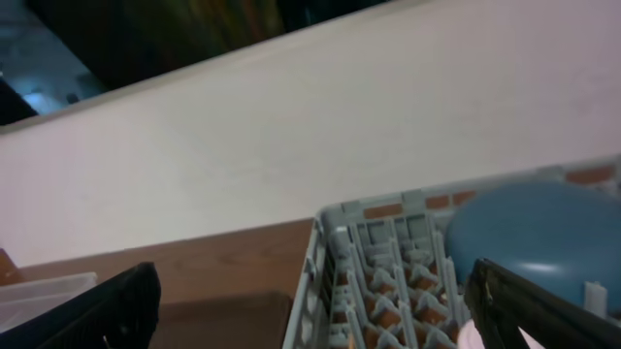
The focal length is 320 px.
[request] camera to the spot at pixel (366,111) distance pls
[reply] 604mm
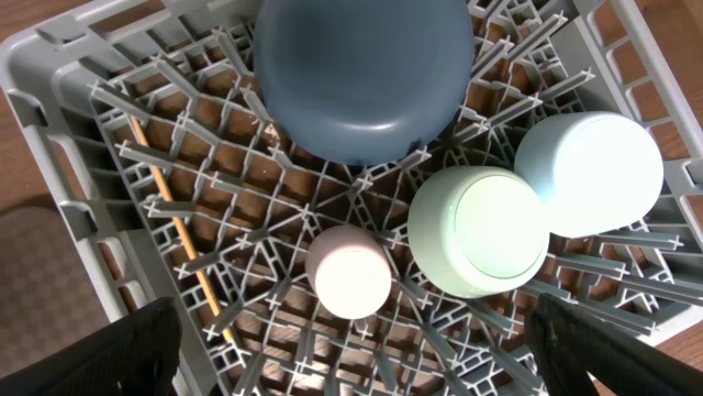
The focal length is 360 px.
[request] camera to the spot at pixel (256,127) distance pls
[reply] 366mm
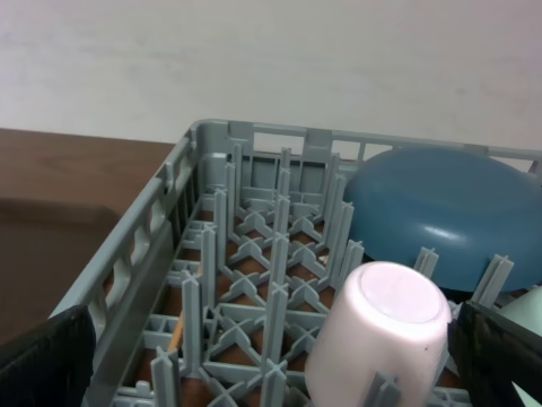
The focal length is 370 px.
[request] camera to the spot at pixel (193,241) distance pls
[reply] 374mm
